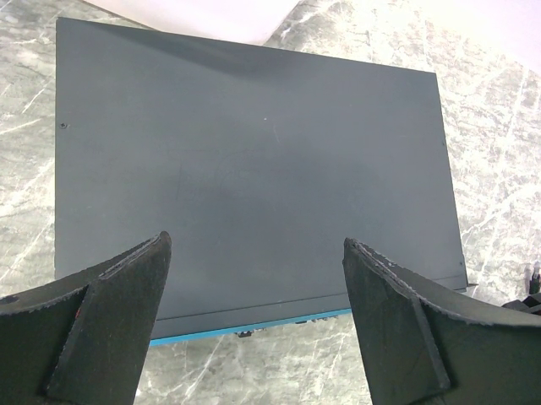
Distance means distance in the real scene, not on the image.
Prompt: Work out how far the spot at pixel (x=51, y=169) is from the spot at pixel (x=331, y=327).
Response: Around 33.7cm.

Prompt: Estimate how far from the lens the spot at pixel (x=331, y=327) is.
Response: Approximately 38.3cm.

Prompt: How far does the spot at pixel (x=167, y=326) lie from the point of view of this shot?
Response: The spot at pixel (x=167, y=326) sits about 28.3cm away.

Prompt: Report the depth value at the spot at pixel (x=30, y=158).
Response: The depth is 30.3cm.

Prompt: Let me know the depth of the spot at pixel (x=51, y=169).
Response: Roughly 30.7cm.

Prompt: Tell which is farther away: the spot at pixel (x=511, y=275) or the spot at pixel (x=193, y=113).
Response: The spot at pixel (x=511, y=275) is more distant.

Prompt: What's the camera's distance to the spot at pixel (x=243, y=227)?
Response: Somewhere near 32.0cm.

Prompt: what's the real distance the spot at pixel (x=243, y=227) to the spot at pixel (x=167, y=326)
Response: My estimate is 11.0cm.

